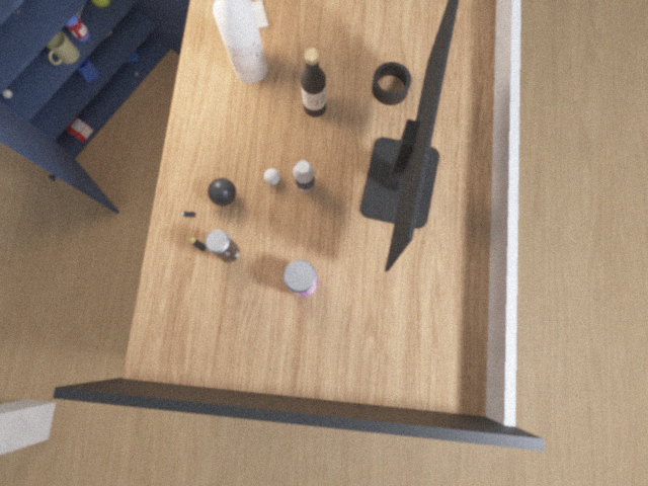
- range to the bottle seen at column 304, row 176: 111.6 cm
- lens-to-ball seen at column 222, row 191 distance: 113.5 cm
- the can seen at column 222, row 246 observed depth: 103.9 cm
- dist the bottle seen at column 304, row 176 to the ball seen at column 222, row 191: 20.0 cm
- Distance (the can seen at column 222, row 246, the surface at column 280, row 45): 61.0 cm
- measured distance the surface at column 453, row 390 to the surface at column 306, row 102: 77.3 cm
- viewer distance to the surface at column 280, row 45: 129.2 cm
